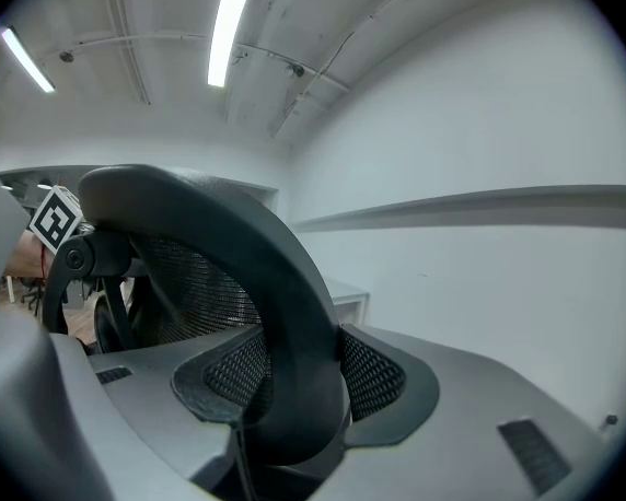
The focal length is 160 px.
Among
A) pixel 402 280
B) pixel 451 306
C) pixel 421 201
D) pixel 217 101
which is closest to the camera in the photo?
pixel 451 306

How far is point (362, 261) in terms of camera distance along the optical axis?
151.2 centimetres

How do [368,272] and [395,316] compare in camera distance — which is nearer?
[395,316]

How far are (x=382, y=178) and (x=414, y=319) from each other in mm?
1084

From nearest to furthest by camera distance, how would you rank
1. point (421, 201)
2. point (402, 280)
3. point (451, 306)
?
point (451, 306) → point (421, 201) → point (402, 280)

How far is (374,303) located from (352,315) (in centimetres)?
23.5

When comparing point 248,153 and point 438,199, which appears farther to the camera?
point 248,153

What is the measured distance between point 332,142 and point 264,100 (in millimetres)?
1368

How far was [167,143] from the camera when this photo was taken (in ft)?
5.913

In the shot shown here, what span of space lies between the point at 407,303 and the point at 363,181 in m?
1.059

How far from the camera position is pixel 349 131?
4.949 feet

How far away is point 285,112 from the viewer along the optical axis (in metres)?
2.076

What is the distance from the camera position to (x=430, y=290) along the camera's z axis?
96.3 cm

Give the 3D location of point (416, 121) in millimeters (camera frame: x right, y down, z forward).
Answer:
(756, -917, 897)

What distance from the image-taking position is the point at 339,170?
164.4cm

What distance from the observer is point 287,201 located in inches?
112.73

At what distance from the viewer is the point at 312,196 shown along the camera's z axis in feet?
6.925

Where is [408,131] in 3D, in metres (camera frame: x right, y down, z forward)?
(0.713, -0.864, 0.961)

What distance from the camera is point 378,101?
1.160 meters

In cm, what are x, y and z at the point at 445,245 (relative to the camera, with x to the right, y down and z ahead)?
(83.9, -2.6, 89.0)

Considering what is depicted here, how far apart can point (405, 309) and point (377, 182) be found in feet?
3.298

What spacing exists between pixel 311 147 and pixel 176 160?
214.1 cm

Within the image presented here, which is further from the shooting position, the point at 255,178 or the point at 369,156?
the point at 255,178
